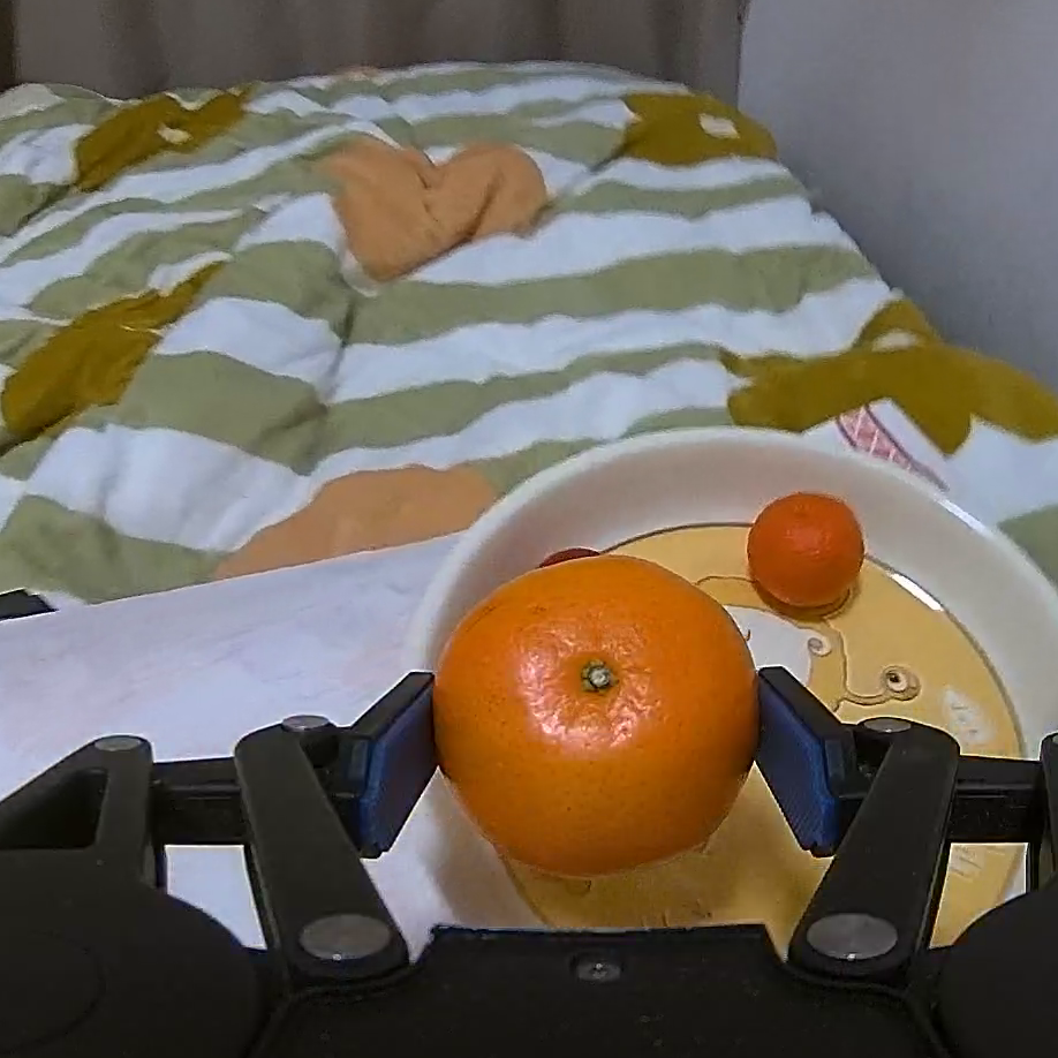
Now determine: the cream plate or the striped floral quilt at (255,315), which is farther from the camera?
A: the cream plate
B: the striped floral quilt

B

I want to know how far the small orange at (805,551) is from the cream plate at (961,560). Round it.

2 in

